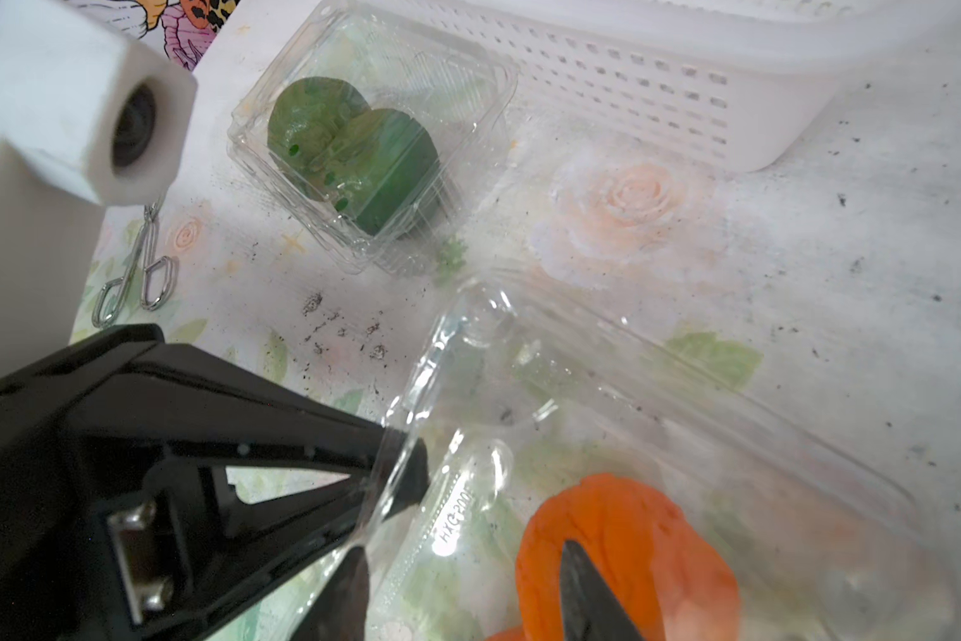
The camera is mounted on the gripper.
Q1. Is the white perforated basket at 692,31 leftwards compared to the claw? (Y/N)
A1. N

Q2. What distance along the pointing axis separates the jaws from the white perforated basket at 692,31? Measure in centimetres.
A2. Looks like 9.2 centimetres.

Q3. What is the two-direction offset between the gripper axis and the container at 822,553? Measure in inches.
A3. The alignment correction needed for the container at 822,553 in the gripper's frame is 5.2 inches to the right and 2.1 inches down.

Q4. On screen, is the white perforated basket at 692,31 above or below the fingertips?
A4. The white perforated basket at 692,31 appears above the fingertips in the picture.

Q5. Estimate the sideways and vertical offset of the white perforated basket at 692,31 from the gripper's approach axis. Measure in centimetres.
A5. Shift 7.0 centimetres to the right and 10.3 centimetres up.

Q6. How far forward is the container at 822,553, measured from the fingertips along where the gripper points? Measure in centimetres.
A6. 4.2 centimetres.

